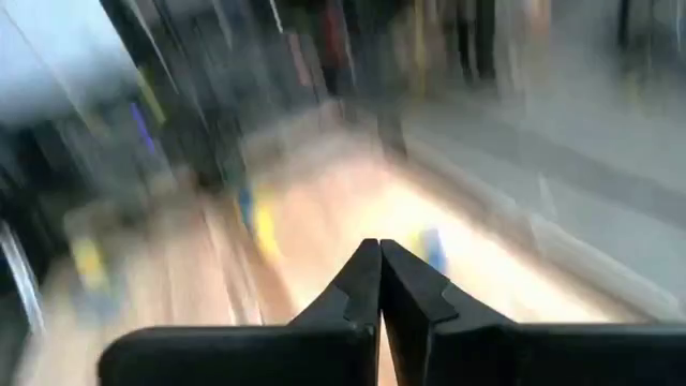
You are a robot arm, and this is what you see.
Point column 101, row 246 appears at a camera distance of 26.6 in.
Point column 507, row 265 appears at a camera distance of 17.9 in.
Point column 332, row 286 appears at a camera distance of 2.9 in.
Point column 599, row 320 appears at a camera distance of 15.0 in.
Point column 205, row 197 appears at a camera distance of 28.7 in.
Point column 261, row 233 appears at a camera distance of 23.9 in.
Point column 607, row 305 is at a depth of 15.4 in.
